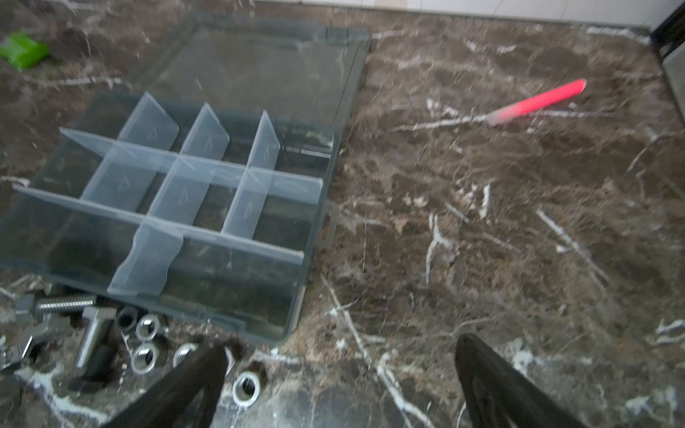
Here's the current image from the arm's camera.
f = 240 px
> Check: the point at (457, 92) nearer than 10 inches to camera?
nope
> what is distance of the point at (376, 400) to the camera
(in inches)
8.1 inches
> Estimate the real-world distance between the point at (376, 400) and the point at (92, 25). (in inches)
26.3 inches
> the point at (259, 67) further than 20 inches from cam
nope
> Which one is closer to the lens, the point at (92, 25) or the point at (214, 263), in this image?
the point at (214, 263)
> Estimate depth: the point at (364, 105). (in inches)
12.7 inches
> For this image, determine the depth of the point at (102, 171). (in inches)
9.2 inches
